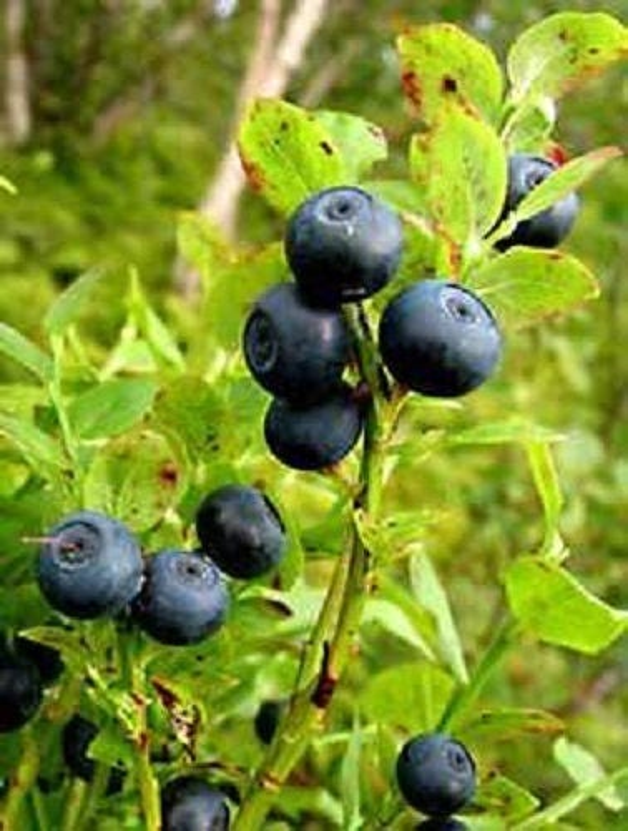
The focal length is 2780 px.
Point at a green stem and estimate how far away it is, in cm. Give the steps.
Pixel: (477, 677)
Edge pixels: (444, 730), (514, 622)
Size in pixels = sqrt((514 - 444)^2 + (730 - 622)^2) = 129 px
Physical size: about 1.0 cm
Distance from the camera = focal length * physical size / size in pixels = 2780 * 1.0 / 129 = 21.6 cm
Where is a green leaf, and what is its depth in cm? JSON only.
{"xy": [461, 175], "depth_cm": 20.6}
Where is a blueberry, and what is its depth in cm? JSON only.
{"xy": [439, 339], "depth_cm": 19.7}
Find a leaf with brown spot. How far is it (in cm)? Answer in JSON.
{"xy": [449, 72], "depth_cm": 21.3}
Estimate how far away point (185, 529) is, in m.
0.225
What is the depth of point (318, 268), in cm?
20.0
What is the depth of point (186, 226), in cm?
25.3
